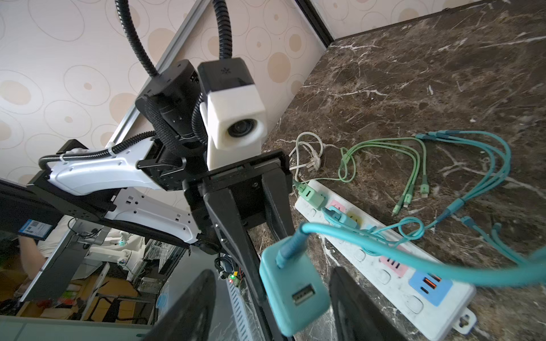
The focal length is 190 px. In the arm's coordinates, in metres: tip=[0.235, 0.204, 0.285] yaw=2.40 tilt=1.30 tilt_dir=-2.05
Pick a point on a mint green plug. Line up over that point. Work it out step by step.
Mint green plug: pixel (312, 196)
Spot straight below the gripper: (279, 280)
Gap right in the picture ≈ -0.087 m (measured parallel to the ground, though from here the point appears right of the landing spot)
Gap up in the picture ≈ 0.189 m
Picture right, in the arm's axes = (cos(yaw), sin(yaw)) = (cos(2.40), sin(2.40)) = (-0.737, 0.675)
Picture up, in the arm's axes = (-sin(yaw), cos(yaw)) = (-0.675, -0.737)
Move = gap right × picture right + gap up × picture up = -0.087 × (-0.737, 0.675) + 0.189 × (-0.675, -0.737) = (-0.063, -0.198) m
New position = tip + move = (0.235, 0.204) + (-0.063, -0.198) = (0.172, 0.006) m
Length of the move = √((-0.063)² + (-0.198)²) = 0.208 m
Lined up already (within 0.02 m)? 0.208 ≥ 0.02, so no
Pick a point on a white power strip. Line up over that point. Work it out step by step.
White power strip: pixel (384, 280)
Spot straight below the gripper: (279, 280)
Gap right in the picture ≈ -0.021 m (measured parallel to the ground, though from here the point appears right of the landing spot)
Gap up in the picture ≈ 0.048 m
Picture right, in the arm's axes = (cos(yaw), sin(yaw)) = (cos(2.40), sin(2.40)) = (-0.737, 0.675)
Picture up, in the arm's axes = (-sin(yaw), cos(yaw)) = (-0.675, -0.737)
Move = gap right × picture right + gap up × picture up = -0.021 × (-0.737, 0.675) + 0.048 × (-0.675, -0.737) = (-0.017, -0.050) m
New position = tip + move = (0.235, 0.204) + (-0.017, -0.050) = (0.218, 0.154) m
Length of the move = √((-0.017)² + (-0.050)²) = 0.053 m
Lined up already (within 0.02 m)? 0.053 ≥ 0.02, so no
